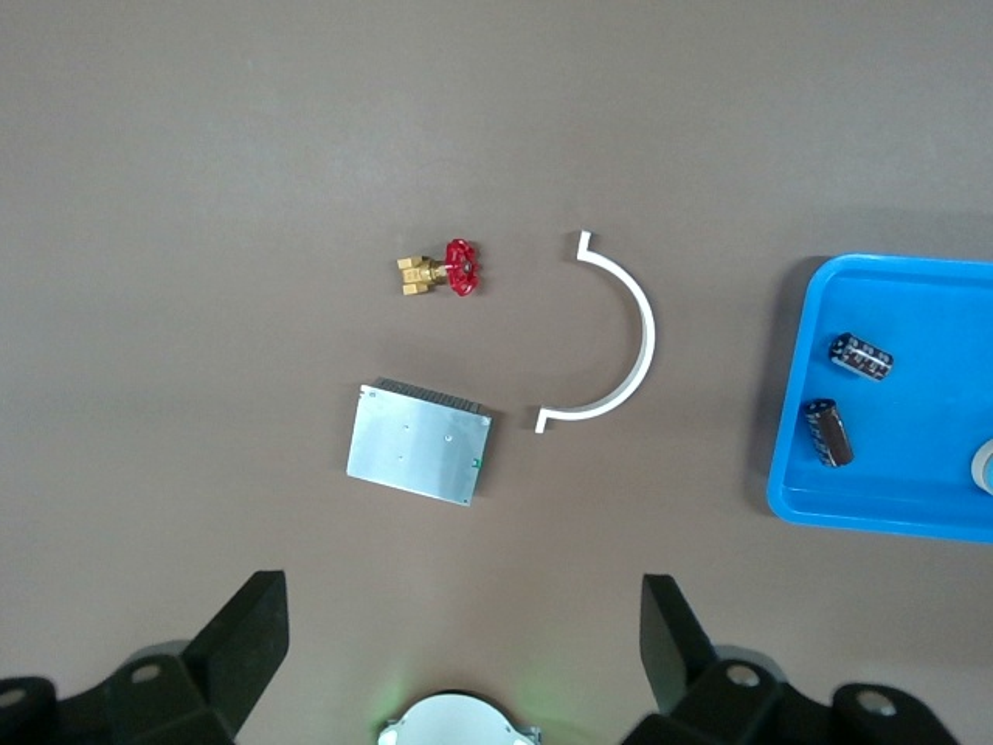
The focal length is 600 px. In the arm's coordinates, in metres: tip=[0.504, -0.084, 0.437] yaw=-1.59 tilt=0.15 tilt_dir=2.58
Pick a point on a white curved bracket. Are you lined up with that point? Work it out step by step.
White curved bracket: at (581, 412)
Going straight down, the gripper lands at: (527, 344)
Offset right in the picture ≈ 0.053 m
Offset up in the picture ≈ -0.064 m
Picture right, in the arm's axes = (cos(yaw), sin(yaw)) = (cos(-1.59), sin(-1.59)) = (-0.019, -1.000)
Picture up, in the arm's axes = (-sin(yaw), cos(yaw)) = (1.000, -0.019)
Move = offset right × picture right + offset up × picture up = 0.053 × (-0.019, -1.000) + (-0.064) × (1.000, -0.019) = (-0.065, -0.052) m
New position = tip + move = (0.504, -0.084) + (-0.065, -0.052) = (0.439, -0.136) m
Length of the move = √((-0.065)² + (-0.052)²) = 0.083 m
Lined up (within 0.02 m)? 0.083 ≥ 0.02, so no
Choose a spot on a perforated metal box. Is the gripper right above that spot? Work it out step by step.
Perforated metal box: at (419, 438)
Going straight down, the gripper lands at: (527, 344)
Offset right in the picture ≈ -0.104 m
Offset up in the picture ≈ -0.088 m
Picture right, in the arm's axes = (cos(yaw), sin(yaw)) = (cos(-1.59), sin(-1.59)) = (-0.019, -1.000)
Picture up, in the arm's axes = (-sin(yaw), cos(yaw)) = (1.000, -0.019)
Move = offset right × picture right + offset up × picture up = -0.104 × (-0.019, -1.000) + (-0.088) × (1.000, -0.019) = (-0.086, 0.106) m
New position = tip + move = (0.504, -0.084) + (-0.086, 0.106) = (0.418, 0.022) m
Length of the move = √((-0.086)² + 0.106²) = 0.136 m
Lined up (within 0.02 m)? 0.136 ≥ 0.02, so no
